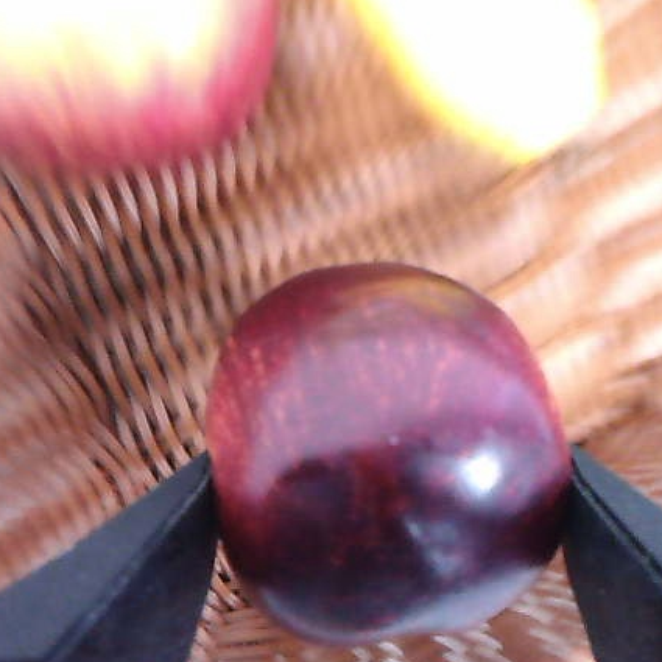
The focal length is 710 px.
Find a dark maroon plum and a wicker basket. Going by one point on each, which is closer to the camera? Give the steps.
Dark maroon plum: at (385, 436), depth ≈ 10.1 cm
Wicker basket: at (59, 312), depth ≈ 18.0 cm
Comparison: 10.1 < 18.0
Closer to the camera: dark maroon plum
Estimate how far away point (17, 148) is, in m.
0.134
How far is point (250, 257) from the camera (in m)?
0.189
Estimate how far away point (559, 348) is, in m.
0.199
